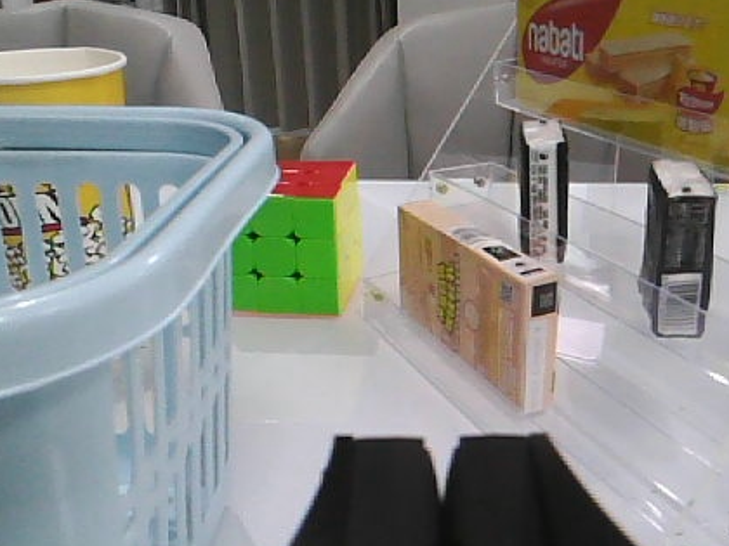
Relative to the camera, point (722,163) sits at a depth of 42.6 cm.
Of the nabati box near (658,56) and point (459,503), the more remote from the camera is the nabati box near (658,56).
The depth of point (558,427) is 47.6 cm.
Point (497,378) appears at a camera distance of 49.5 cm.
The camera is separated from point (52,364) by 20.6 cm.
The direct distance between point (558,427) and the nabati box near (658,56) works out to 21.0 cm.
